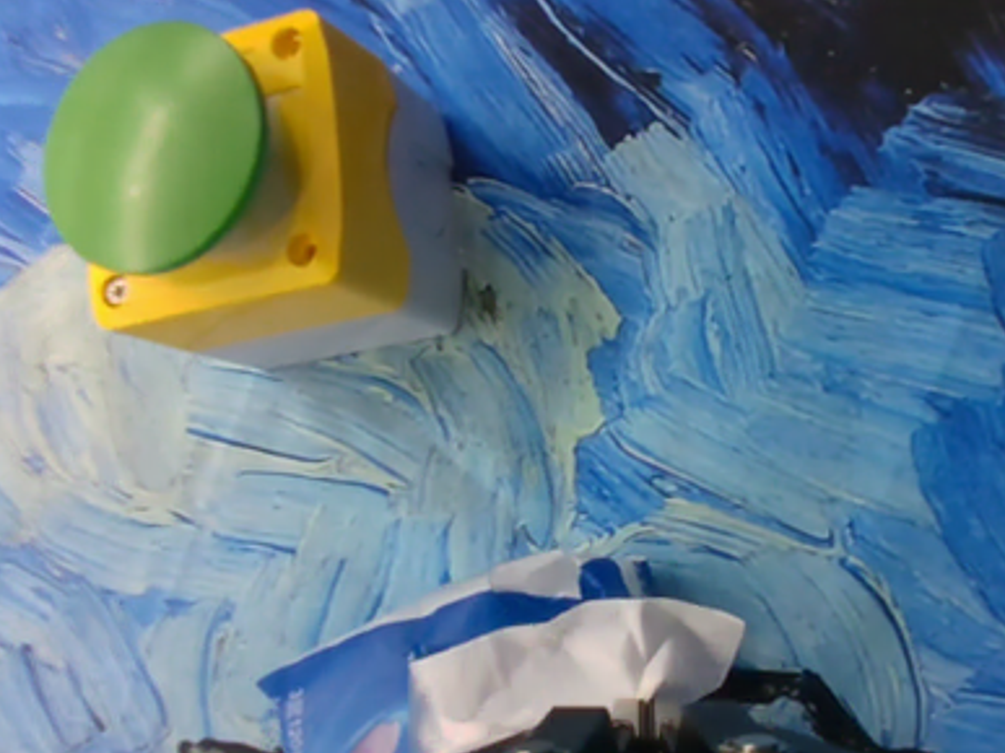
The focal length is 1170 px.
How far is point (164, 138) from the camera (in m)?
0.262
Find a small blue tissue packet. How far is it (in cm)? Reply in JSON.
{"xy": [533, 640], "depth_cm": 24.5}
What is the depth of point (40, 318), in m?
0.375
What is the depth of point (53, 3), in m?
0.396
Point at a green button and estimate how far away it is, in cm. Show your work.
Position in the image: (157, 125)
Opposite edges: (99, 262), (212, 35)
Span in the image = √((212 - 99)² + (262 - 35)²) = 254 px
True span ≈ 5.7 cm
Depth = focal length · true span / span in the image = 1170 · 5.7 / 254 = 26.3 cm
